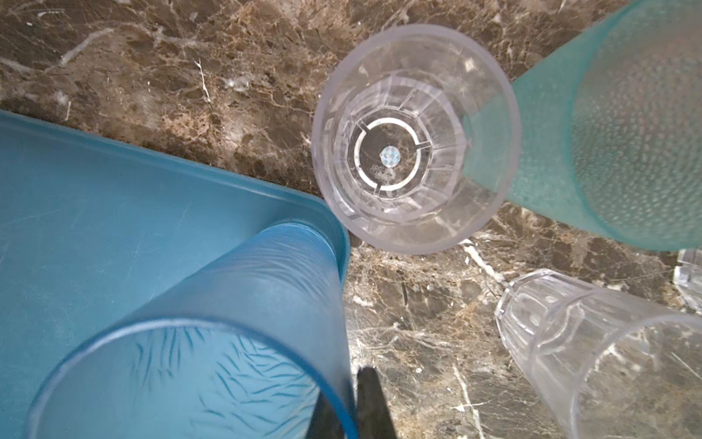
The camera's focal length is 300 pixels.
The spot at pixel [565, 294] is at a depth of 176 mm.
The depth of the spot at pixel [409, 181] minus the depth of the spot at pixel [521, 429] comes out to -35 mm.
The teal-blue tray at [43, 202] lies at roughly 201 mm from the camera.
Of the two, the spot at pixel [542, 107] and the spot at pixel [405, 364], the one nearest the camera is the spot at pixel [542, 107].
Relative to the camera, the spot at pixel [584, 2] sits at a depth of 194 mm.
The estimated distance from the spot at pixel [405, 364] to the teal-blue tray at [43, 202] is 277 mm.
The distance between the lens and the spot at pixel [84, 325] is 214 mm.
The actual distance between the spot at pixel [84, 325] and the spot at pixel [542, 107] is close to 302 mm.
